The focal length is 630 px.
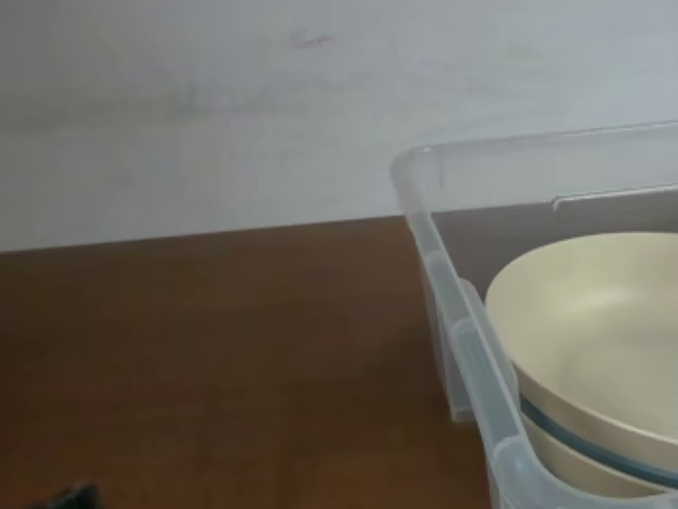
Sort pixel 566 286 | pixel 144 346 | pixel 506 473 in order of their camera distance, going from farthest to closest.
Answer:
1. pixel 144 346
2. pixel 566 286
3. pixel 506 473

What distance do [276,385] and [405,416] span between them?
0.291 feet

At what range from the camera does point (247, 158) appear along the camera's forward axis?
0.62 meters

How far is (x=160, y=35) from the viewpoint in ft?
1.88

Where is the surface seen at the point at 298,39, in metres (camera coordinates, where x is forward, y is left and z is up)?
(0.567, 0.033, 0.186)

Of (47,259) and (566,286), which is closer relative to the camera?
(566,286)

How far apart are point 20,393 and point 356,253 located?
27.3 cm

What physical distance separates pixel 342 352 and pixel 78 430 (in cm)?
16.7

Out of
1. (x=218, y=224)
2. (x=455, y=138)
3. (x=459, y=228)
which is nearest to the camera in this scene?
(x=459, y=228)

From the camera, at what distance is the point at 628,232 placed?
1.274ft

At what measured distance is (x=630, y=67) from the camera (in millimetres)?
559

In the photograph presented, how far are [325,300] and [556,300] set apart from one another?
0.641 feet

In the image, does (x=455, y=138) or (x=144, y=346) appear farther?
(x=455, y=138)

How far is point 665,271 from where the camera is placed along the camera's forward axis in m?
0.36

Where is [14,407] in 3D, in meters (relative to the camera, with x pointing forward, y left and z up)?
(0.425, 0.206, -0.098)

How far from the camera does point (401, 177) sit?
0.35 m

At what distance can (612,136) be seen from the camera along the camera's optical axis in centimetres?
36.0

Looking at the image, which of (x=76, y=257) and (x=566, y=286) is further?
(x=76, y=257)

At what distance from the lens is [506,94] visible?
576mm

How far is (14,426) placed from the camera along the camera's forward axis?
0.41 m

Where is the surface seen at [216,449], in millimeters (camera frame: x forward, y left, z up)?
(361, 68, -110)

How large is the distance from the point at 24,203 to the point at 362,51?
0.35 metres

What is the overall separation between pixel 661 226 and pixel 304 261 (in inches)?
11.65
